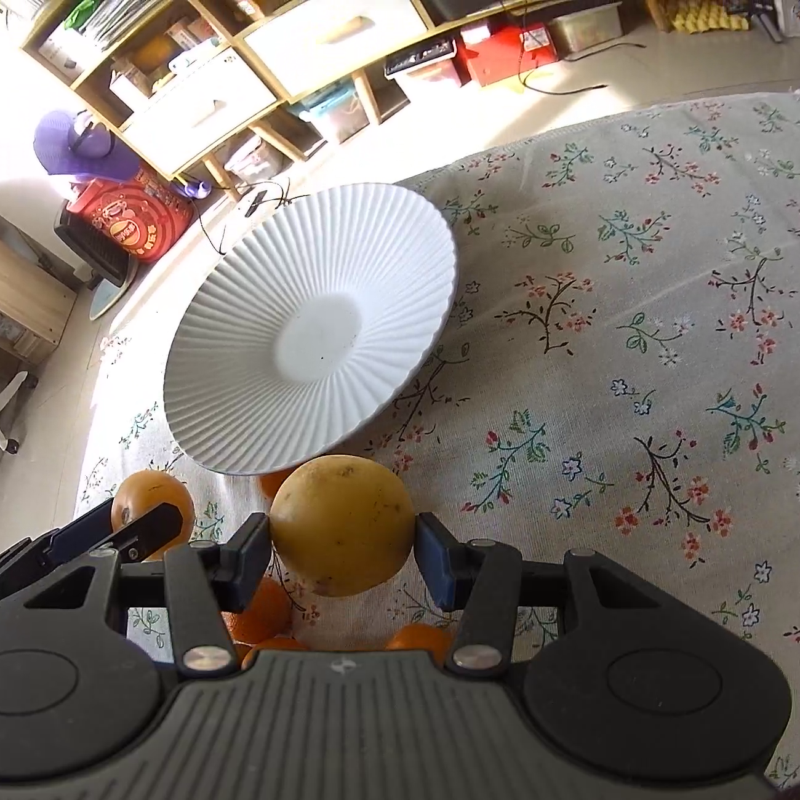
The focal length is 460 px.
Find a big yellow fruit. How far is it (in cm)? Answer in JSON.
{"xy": [343, 512], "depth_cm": 13.3}
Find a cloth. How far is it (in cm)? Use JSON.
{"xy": [627, 384], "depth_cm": 18.0}
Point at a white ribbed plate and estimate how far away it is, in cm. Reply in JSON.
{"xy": [309, 326], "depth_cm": 29.9}
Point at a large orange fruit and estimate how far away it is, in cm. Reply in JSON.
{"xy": [145, 490], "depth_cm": 21.7}
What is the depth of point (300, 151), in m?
1.056
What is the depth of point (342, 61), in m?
0.799
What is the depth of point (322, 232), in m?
0.301
